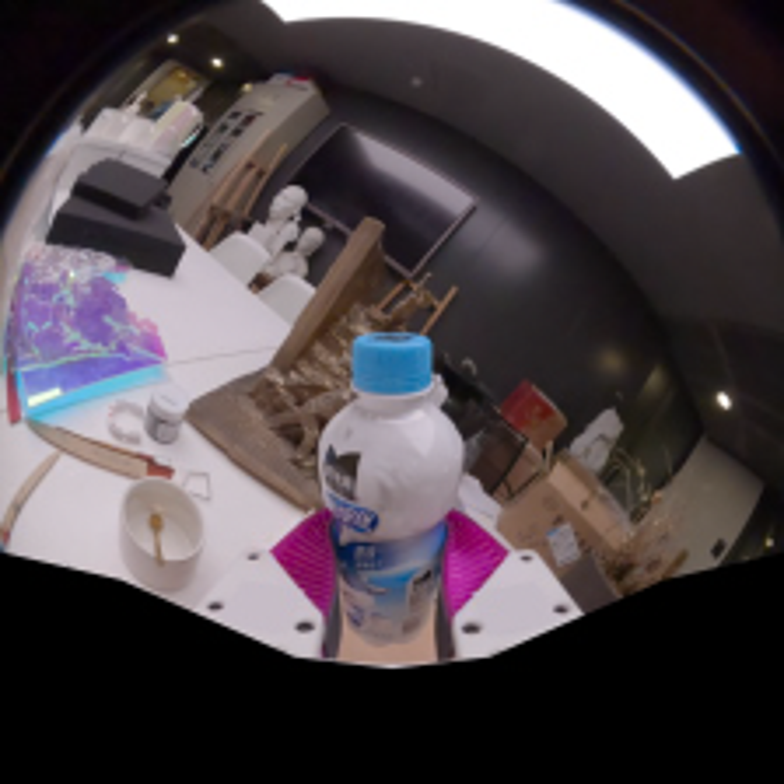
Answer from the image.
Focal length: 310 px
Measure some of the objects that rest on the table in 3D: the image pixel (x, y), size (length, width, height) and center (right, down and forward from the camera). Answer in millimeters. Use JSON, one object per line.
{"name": "small glass jar", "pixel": [166, 411], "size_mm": [53, 45, 57], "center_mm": [-293, 35, 312]}

